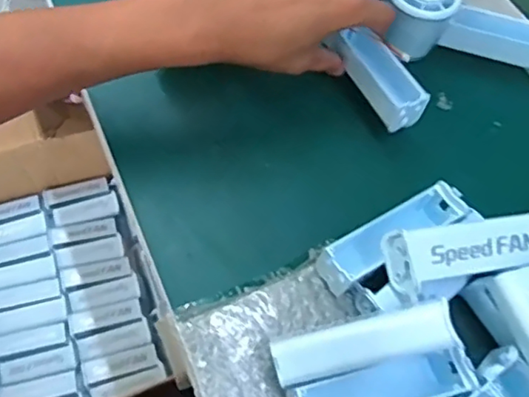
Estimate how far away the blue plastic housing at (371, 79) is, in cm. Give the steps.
Edges: (347, 28), (415, 123)
Physical size ~ 8.8 cm
Apparent size = sqrt((415 - 347)**2 + (123 - 28)**2) = 117 px
Focal length ~ 560 px
Distance = focal length * physical size / apparent size = 560 * 8.8 / 117 = 42.1 cm
